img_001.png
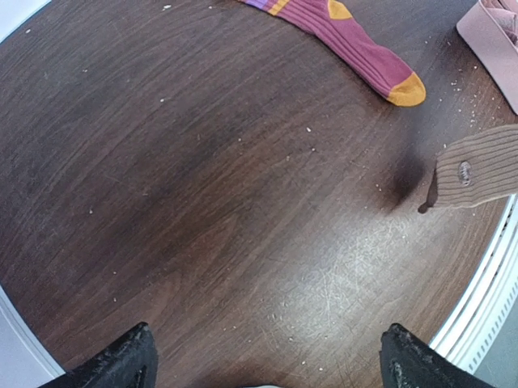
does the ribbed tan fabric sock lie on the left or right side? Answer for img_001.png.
right
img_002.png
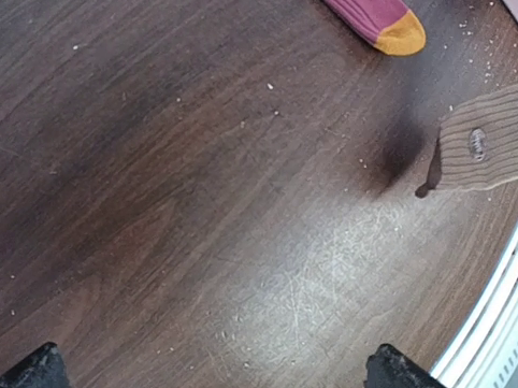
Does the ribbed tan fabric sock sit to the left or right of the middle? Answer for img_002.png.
right
